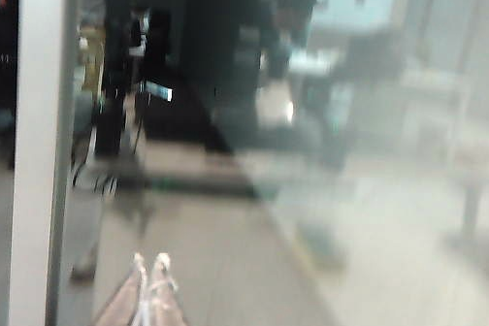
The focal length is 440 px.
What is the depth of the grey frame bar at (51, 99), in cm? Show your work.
Real span ≈ 4.7 cm
Edges: (19, 99), (72, 100)
Apparent span = √((72 - 19)² + (100 - 99)²) = 53 px
Depth = focal length · real span / apparent span = 440 · 4.7 / 53 = 39.0 cm
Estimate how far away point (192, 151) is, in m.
1.226
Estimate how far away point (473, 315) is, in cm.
63.1
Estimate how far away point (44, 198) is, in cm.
42.0
